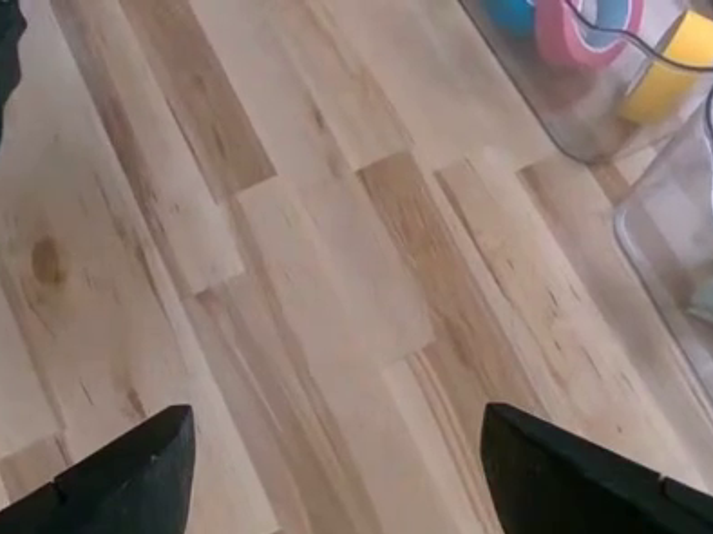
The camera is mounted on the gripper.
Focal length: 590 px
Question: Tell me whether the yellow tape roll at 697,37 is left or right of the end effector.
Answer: Right.

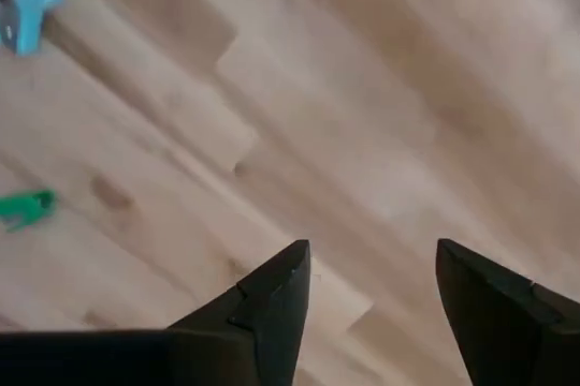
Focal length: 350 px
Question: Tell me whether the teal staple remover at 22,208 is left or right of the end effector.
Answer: Left.

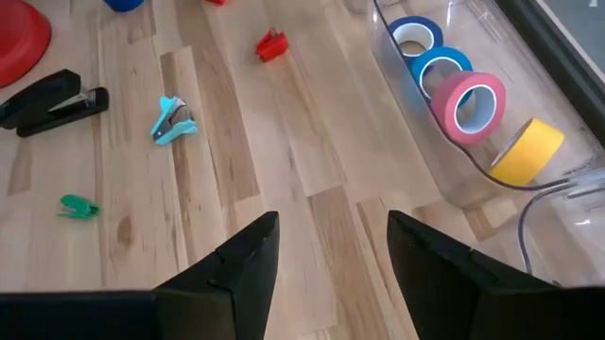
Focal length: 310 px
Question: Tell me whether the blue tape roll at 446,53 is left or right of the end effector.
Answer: Right.

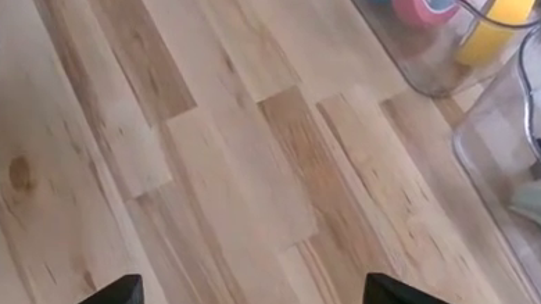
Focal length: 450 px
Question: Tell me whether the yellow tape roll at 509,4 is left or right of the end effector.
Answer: Right.

